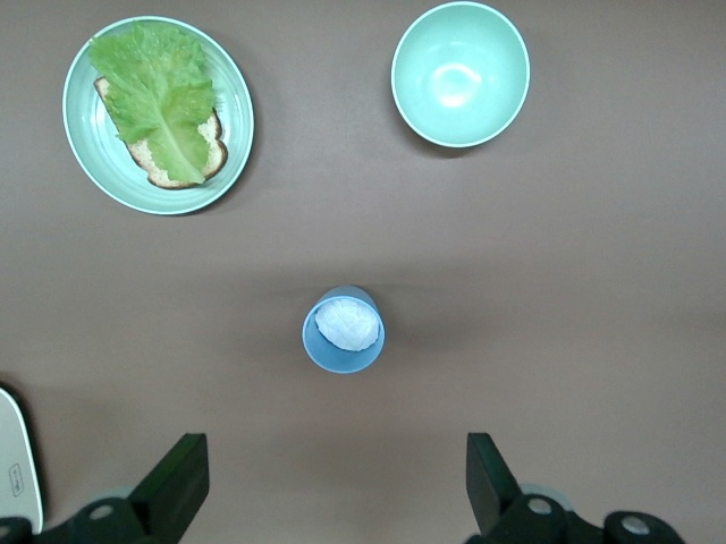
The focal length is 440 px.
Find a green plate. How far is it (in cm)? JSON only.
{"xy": [102, 153], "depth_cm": 47.8}
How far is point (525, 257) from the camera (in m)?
0.51
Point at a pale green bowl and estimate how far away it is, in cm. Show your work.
Position in the image: (459, 73)
Opposite edges: (391, 74), (529, 74)
Span in pixels = 529 - 391 = 138 px
True span ≈ 13.4 cm
Distance = focal length · true span / span in pixels = 440 · 13.4 / 138 = 42.7 cm
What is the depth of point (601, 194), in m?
0.50
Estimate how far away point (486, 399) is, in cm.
54.8
